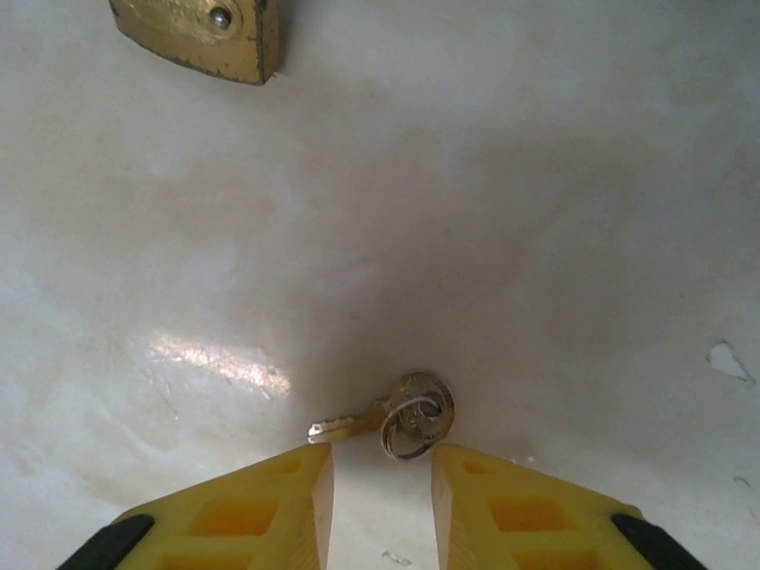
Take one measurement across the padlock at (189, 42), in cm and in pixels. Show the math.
Actual size ≈ 2.6 cm
Edge pixels: (137, 42), (280, 42)
Size in pixels = 280 - 137 = 143 px
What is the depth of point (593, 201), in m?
0.091
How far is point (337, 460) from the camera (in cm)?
10.8
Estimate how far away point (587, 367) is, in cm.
9.8
